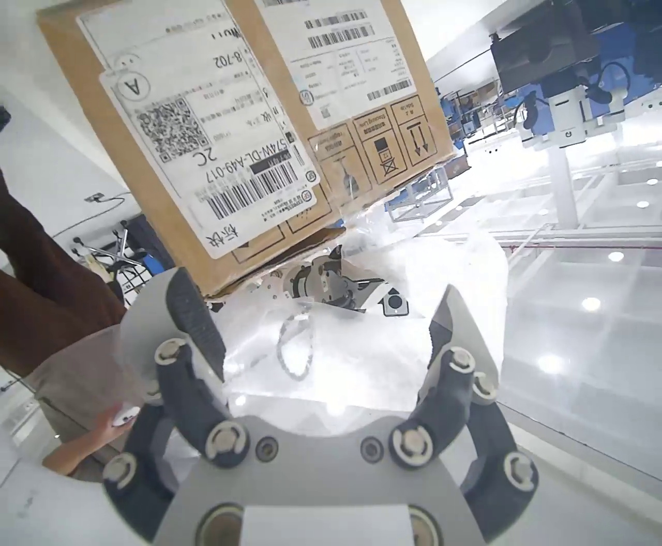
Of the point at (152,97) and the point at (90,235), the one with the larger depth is the point at (90,235).
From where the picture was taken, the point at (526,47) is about 96.3 inches away.
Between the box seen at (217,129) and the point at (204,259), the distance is 2.7 inches.
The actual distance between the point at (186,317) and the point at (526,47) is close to 165.3 inches.
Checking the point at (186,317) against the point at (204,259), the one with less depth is the point at (186,317).
